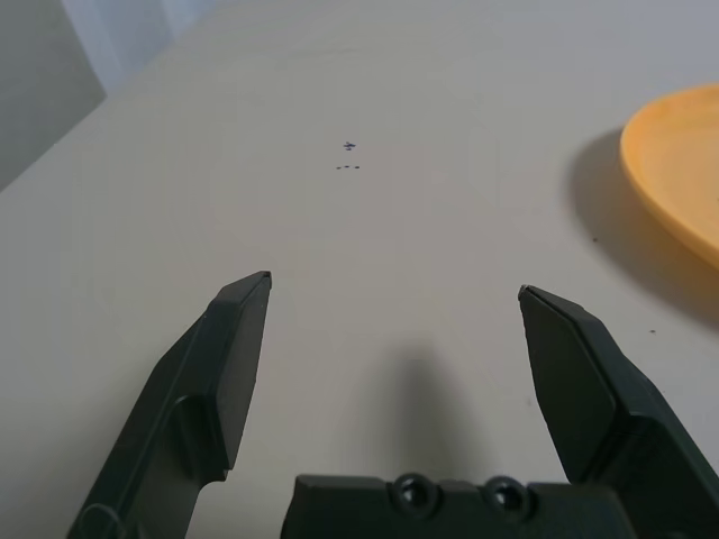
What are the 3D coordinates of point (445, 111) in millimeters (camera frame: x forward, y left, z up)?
(273, -53, 99)

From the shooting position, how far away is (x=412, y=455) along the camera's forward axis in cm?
13.0

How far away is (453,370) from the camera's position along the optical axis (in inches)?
5.88

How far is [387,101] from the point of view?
29.2cm

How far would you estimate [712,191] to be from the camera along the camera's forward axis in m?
0.188

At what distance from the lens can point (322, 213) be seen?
0.217 metres

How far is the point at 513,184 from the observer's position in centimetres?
21.4

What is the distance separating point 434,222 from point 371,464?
0.112 metres

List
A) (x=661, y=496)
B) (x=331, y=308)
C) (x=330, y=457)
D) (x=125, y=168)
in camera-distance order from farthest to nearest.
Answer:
1. (x=125, y=168)
2. (x=331, y=308)
3. (x=330, y=457)
4. (x=661, y=496)

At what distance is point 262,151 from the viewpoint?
0.267 metres

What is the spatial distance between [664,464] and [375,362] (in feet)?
0.307

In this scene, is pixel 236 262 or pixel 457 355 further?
pixel 236 262

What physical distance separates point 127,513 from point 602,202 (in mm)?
207

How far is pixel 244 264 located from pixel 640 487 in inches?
6.42

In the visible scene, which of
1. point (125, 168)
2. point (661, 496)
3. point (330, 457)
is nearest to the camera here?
point (661, 496)

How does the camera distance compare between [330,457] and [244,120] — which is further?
[244,120]

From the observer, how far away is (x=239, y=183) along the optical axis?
0.806ft

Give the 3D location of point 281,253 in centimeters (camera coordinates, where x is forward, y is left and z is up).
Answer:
(20.1, 3.5, 0.9)

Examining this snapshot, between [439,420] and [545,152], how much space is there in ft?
0.524

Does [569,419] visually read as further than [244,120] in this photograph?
No

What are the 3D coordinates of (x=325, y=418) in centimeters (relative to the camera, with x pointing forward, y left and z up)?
(14.3, 1.1, -4.7)

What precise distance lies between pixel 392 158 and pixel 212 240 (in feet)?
0.344

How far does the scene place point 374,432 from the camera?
137mm
